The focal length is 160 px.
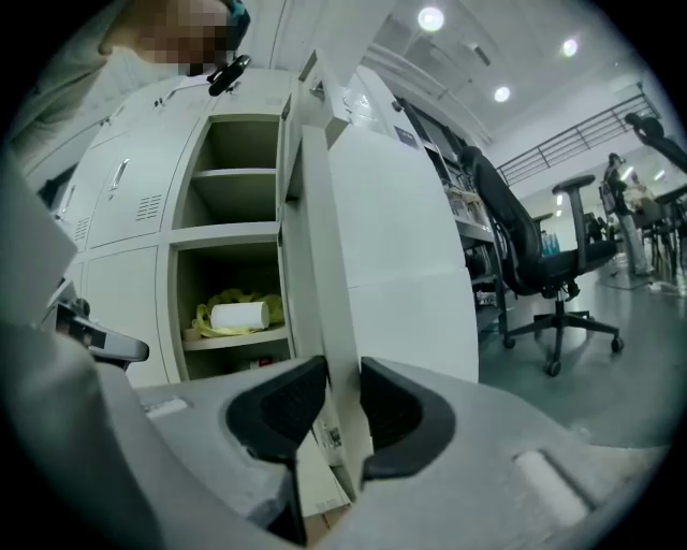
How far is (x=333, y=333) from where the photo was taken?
102mm

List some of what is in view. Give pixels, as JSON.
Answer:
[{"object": "black office chair", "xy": [547, 280]}]

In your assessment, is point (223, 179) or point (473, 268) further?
point (473, 268)

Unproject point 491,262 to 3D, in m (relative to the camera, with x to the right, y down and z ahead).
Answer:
(1.052, -0.093, 0.932)

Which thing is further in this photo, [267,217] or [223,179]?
[267,217]

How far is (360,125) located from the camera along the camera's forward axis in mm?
424

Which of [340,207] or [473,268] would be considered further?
[473,268]

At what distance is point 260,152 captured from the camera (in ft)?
1.725

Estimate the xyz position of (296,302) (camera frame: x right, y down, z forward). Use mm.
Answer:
(-65, 37, 216)

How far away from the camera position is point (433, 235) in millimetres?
443

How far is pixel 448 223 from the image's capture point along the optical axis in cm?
49.7

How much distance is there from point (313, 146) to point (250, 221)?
26.48 inches

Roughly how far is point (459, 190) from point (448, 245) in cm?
175.0

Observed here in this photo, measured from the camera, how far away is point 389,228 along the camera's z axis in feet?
1.234

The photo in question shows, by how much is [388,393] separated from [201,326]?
460 mm

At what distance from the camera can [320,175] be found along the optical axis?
0.112 meters

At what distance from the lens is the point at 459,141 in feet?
10.050

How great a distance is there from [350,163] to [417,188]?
236 mm
